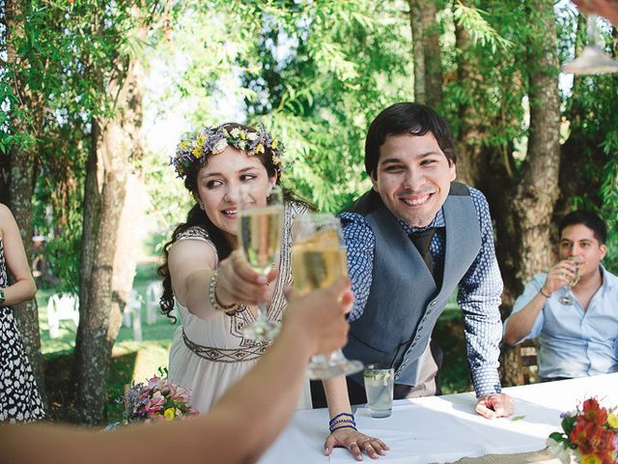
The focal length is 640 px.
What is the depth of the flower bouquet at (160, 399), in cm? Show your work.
Edge pixels: (124, 418), (197, 411)
Actual size ≈ 23.4 cm
Size in pixels = √((197 - 124)² + (418 - 411)²) = 73 px
Distance from the camera = focal length · actual size / size in pixels = 640 · 23.4 / 73 = 205.2 cm
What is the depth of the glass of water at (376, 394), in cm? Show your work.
Edge pixels: (378, 365), (378, 418)
Actual size ≈ 19.7 cm
Size in pixels = 418 - 365 = 53 px
Distance from the camera = focal length · actual size / size in pixels = 640 · 19.7 / 53 = 237.9 cm
